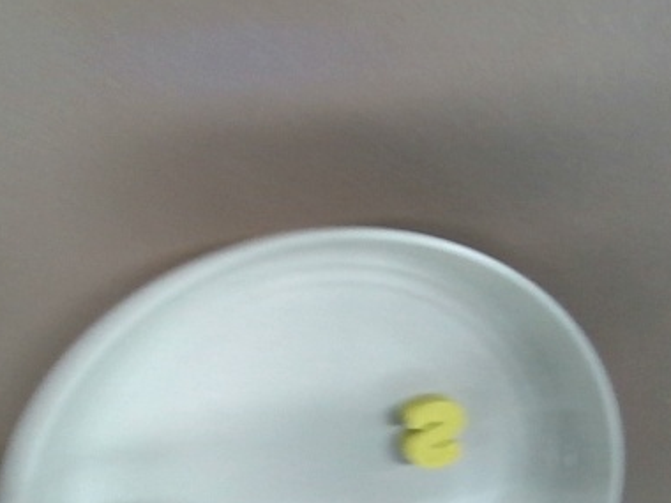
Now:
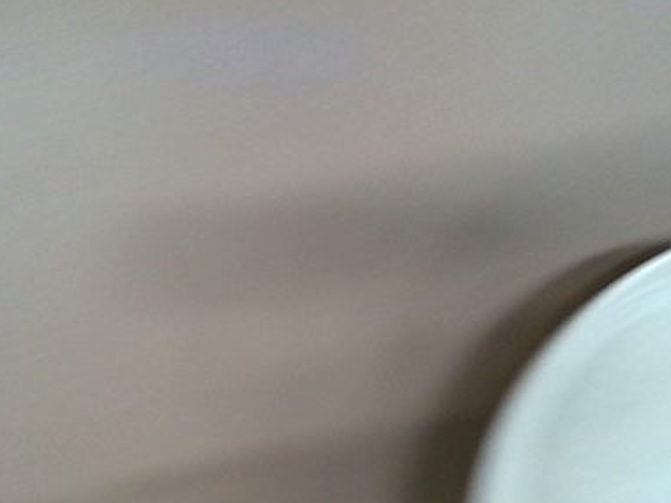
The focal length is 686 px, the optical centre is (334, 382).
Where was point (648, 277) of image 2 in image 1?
[206, 291]
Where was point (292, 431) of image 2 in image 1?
out of view
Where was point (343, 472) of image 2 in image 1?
out of view
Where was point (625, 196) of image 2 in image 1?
[193, 190]
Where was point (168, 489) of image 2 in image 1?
out of view
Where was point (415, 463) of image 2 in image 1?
out of view
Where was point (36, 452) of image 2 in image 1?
out of view
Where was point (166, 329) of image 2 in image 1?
out of view
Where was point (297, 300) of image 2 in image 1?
out of view
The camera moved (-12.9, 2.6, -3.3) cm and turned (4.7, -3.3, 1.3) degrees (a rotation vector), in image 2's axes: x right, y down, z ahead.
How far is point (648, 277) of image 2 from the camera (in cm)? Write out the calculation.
Same point in image 1: (206, 291)
Lens distortion: small
Without the rotation = (206, 291) rotated by (-4.7, 3.3, -1.3) degrees = (246, 351)
Parallax in x = 246 − 648 = -402 px
Pixels from centre = 246 − 334 = -88 px
Depth = (focal length × move right − pixels from centre × move ahead) ÷ parallax = (686 × (-12.9) − (-88) × (-3.3)) ÷ (-402) = (-8849.4 − 290.4) ÷ (-402) = -9139.8 ÷ (-402) = 22.7 cm
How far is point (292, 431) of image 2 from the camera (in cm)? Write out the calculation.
Same point in image 1: out of view, so can't triangulate
Depth by eye ≈ 23.7 cm
